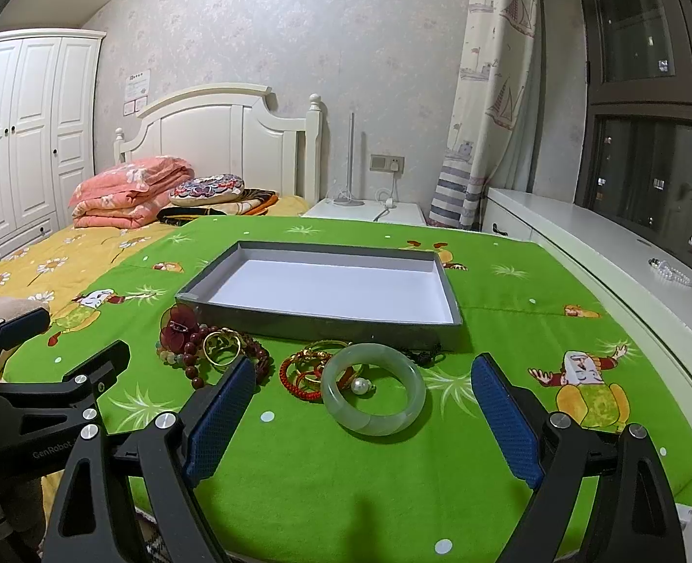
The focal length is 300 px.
which is nearer, point <583, 294> or point <218, 139> -> point <583, 294>
I'm wondering how far point <583, 294> is from point <230, 144>. Use centimetres. No need to be exact. -> 172
For this image, is point <230, 144> less than 300cm away from the camera? -> yes
Estimate the camera's range to point <523, 221>. Use centimetres. No need to be exact. -> 67
What's the z-distance of point <256, 415> from the camera in centimetres? No need to be exact. -> 20
Give me the range from the camera to point <223, 305>. Use centimetres. No need to be exact. -> 28
